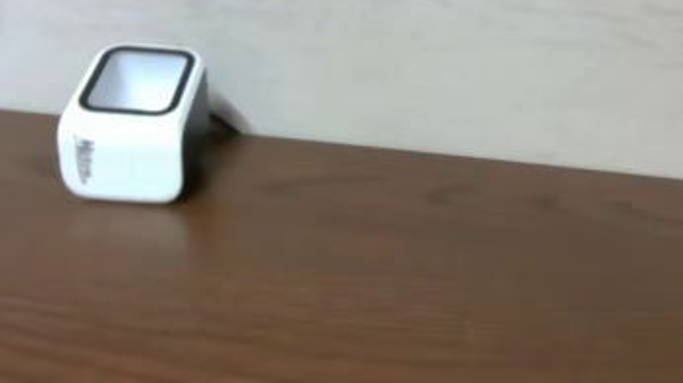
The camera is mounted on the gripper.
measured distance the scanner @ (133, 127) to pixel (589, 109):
378 mm
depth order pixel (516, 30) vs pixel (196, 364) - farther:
Pixel (516, 30)
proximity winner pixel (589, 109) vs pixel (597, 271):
Pixel (597, 271)
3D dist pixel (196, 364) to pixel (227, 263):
98 mm
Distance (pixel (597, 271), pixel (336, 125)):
283 mm
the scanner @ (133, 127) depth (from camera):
481 mm
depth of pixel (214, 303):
397 mm
